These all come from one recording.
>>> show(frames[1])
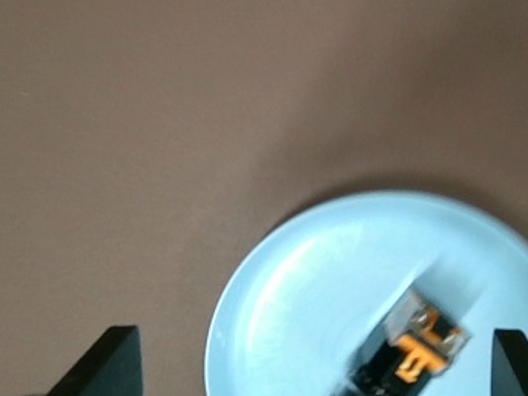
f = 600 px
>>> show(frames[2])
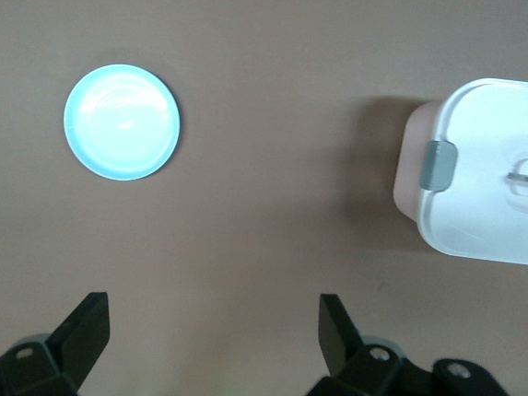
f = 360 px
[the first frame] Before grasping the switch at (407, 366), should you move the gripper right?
yep
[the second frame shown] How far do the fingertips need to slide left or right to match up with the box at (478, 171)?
My estimate is 324 mm to the right.
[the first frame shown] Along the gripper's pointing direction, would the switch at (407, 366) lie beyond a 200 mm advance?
nope
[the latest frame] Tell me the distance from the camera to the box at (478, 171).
About 459 mm from the camera.
